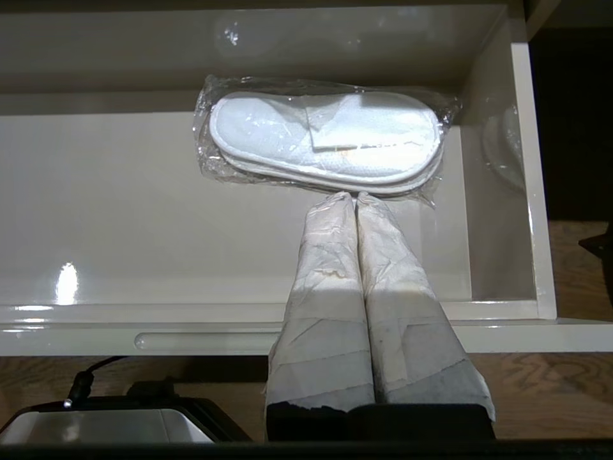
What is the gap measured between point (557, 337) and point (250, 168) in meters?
0.355

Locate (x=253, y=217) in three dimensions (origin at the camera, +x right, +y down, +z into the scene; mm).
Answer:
(-64, -15, 501)

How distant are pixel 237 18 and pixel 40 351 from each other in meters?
0.320

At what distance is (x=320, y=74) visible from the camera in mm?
489

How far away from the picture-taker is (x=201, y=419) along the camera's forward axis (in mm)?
618

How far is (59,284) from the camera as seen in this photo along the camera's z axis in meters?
0.495

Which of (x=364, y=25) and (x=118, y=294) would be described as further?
(x=118, y=294)

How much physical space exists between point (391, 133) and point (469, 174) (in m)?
0.106

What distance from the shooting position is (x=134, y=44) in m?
0.430

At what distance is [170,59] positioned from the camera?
0.458m

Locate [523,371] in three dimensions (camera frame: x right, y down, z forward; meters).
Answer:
(0.445, 0.290, 0.823)

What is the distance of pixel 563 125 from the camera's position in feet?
3.011

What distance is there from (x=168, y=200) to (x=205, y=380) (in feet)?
1.583

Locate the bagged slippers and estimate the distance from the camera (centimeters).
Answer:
(322, 137), 47.6 centimeters

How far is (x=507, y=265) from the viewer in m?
0.389

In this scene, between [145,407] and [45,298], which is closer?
[45,298]

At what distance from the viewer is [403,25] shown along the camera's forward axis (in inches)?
15.52
